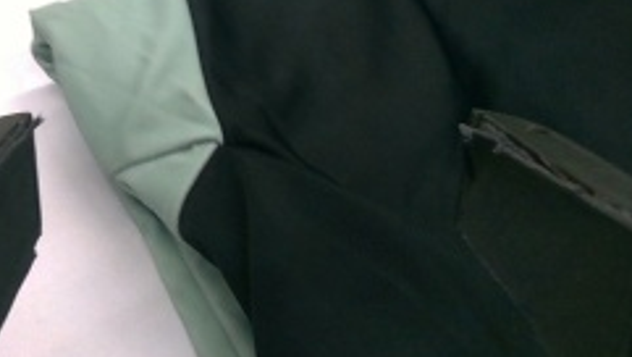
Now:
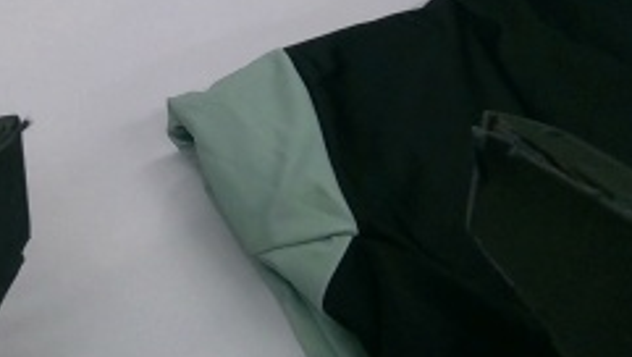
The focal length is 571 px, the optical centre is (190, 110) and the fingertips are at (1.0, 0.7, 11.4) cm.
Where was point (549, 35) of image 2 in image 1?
out of view
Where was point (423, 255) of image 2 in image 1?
[298, 165]
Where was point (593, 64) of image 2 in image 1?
out of view
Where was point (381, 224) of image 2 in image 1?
[252, 131]
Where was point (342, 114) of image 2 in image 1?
[223, 22]
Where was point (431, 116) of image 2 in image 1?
[327, 28]
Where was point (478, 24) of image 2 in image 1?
out of view
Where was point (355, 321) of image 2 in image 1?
[216, 247]
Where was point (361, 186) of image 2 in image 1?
[234, 93]
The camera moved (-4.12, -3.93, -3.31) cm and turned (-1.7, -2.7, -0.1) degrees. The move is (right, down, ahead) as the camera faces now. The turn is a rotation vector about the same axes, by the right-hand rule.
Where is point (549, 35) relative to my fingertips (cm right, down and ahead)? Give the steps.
In image 1: out of view, so can't triangulate
Depth by eye ~ 27.6 cm
Right of the camera ~ 17.5 cm
Down from the camera ~ -3.7 cm
From the fingertips = (right, down, depth) - fingertips = (17.5, -3.7, 27.6) - (1.0, 0.7, 11.4) = (16.5, -4.4, 16.2) cm
If I closed now, would that point be between the fingertips? no
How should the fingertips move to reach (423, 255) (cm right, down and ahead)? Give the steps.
In image 1: (298, 165)
Lens distortion: small
Without the rotation = (298, 165) rotated by (1.7, 2.7, 0.1) degrees = (326, 149)
Parallax in y = 149 - 255 = -106 px
Pixels from centre = 149 - 110 = 39 px
Depth = (focal length * move down - pixels from centre * move ahead) / parallax = (571 * (-3.93) - 39 * (-3.31)) / (-106) = (-2244.03 - (-129.09)) / (-106) = -2114.94 / (-106) = 20.0 cm
Right of the camera = (x - centre x) * depth / focal length = (423 - 190) * 20.0 / 571 = 8.2 cm
Down from the camera = (y - centre y) * depth / focal length = (255 - 110) * 20.0 / 571 = 5.1 cm
From the fingertips = (right, down, depth) - fingertips = (8.2, 5.1, 20.0) - (1.0, 0.7, 11.4) = (7.2, 4.4, 8.6) cm
If I closed now, would that point be between the fingertips? no
